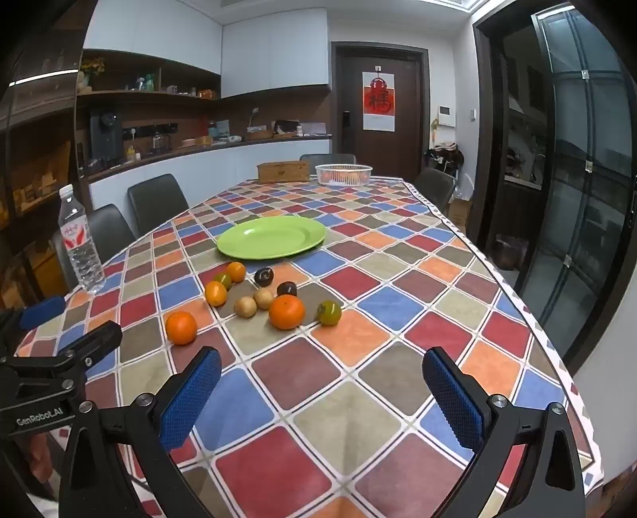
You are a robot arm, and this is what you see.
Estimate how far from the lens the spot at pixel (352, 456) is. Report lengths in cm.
14.9 centimetres
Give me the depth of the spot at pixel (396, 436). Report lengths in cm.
16.2 centimetres
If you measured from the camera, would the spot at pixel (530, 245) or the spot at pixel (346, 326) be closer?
The spot at pixel (346, 326)
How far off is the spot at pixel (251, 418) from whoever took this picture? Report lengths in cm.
17.8 centimetres
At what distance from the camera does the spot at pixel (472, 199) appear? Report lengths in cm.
173.4 centimetres
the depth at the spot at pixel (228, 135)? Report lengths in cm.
215.8 centimetres
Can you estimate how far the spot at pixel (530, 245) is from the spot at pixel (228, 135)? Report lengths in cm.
280.6 centimetres
